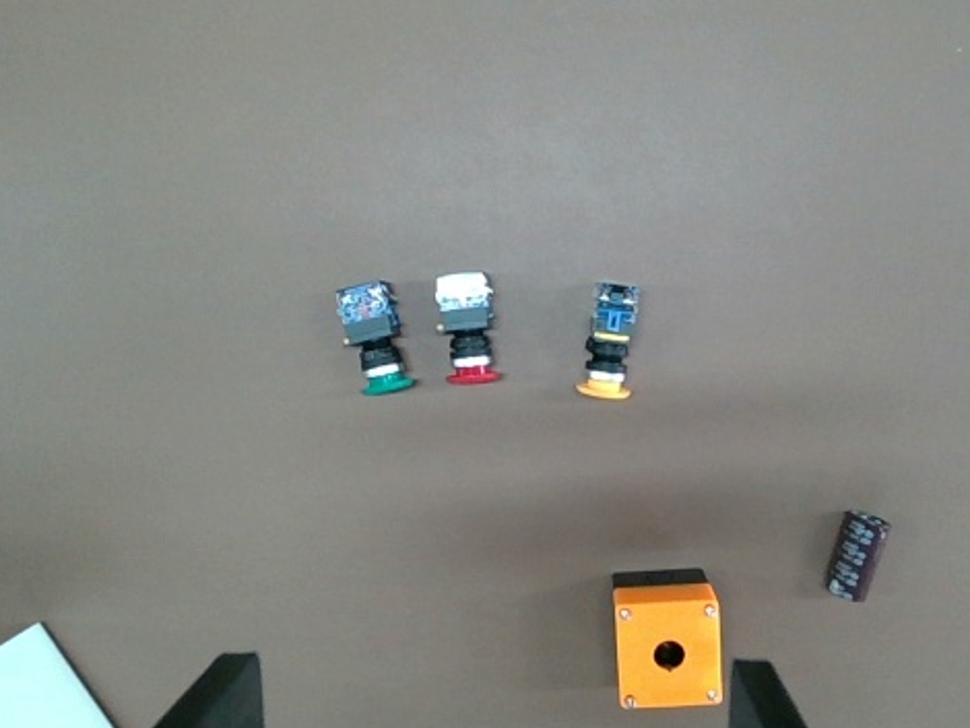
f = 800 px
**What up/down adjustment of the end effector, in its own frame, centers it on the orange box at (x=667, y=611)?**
Down by 14.0cm

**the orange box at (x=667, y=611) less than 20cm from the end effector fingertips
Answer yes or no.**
No

